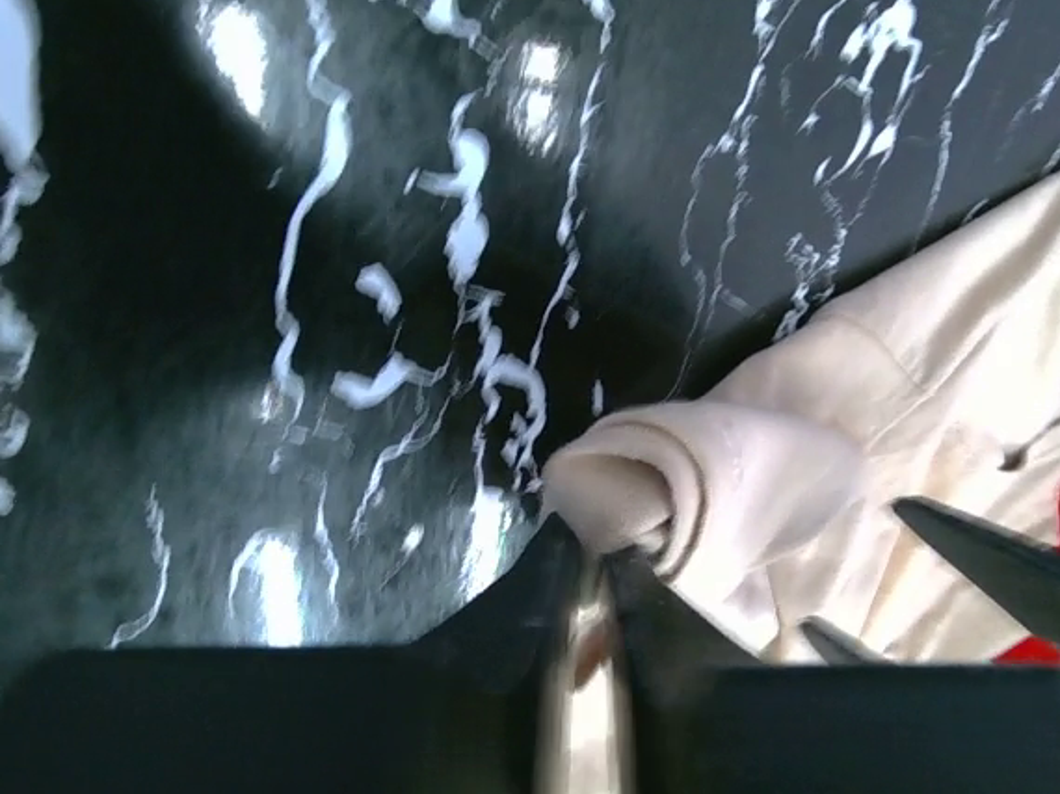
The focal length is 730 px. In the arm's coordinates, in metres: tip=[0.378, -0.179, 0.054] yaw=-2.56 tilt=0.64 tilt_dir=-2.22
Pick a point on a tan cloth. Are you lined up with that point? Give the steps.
Tan cloth: pixel (932, 383)
Spot straight below the gripper: (491, 425)
Error right in the picture ≈ 0.165 m
Error up in the picture ≈ -0.038 m (as if seen from straight overhead; perspective puts the point's pixel above the landing spot)
Picture right, in the arm's axes = (cos(yaw), sin(yaw)) = (cos(-2.56), sin(-2.56)) = (-0.836, -0.549)
Picture up, in the arm's axes = (-sin(yaw), cos(yaw)) = (0.549, -0.836)
Move = error right * picture right + error up * picture up = 0.165 * (-0.836, -0.549) + (-0.038) * (0.549, -0.836) = (-0.159, -0.059) m
New position = tip + move = (0.378, -0.179) + (-0.159, -0.059) = (0.219, -0.238) m
Distance to move = sqrt((-0.159)^2 + (-0.059)^2) = 0.170 m
Lined up (within 0.02 m)? 0.170 >= 0.02, so no
